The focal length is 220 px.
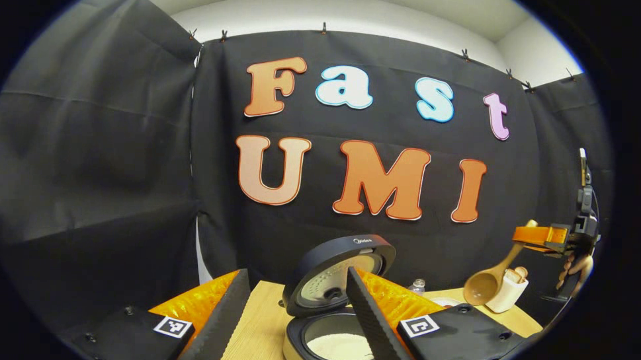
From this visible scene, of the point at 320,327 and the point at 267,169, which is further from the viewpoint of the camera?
the point at 267,169

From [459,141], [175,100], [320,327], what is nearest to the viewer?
[320,327]

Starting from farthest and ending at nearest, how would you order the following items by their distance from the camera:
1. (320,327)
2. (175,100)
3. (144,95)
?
(175,100)
(144,95)
(320,327)

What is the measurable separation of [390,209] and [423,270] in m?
0.37

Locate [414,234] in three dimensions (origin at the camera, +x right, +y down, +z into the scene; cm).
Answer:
(39.2, 25.1, 78.4)

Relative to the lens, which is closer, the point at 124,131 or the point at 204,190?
the point at 124,131

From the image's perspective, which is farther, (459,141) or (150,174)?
(459,141)

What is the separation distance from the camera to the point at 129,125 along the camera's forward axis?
0.45 metres

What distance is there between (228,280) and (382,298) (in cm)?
10.1

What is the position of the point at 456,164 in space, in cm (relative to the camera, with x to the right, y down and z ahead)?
(58.5, -7.4, 77.0)

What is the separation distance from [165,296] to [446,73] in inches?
67.54

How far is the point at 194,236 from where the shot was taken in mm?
829

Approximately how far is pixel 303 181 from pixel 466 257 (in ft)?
2.87

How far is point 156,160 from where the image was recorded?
1.963 feet

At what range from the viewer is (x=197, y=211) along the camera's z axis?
0.83 m

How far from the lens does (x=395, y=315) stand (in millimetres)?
82

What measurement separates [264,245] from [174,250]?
405 millimetres

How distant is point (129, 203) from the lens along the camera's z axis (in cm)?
45.8

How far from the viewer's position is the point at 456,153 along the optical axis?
76.9cm

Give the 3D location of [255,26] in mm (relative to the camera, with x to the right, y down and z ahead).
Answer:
(-310, -946, 810)

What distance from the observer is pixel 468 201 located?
76.6 cm

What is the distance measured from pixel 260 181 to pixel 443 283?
1013 millimetres

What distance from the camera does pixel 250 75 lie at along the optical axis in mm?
814
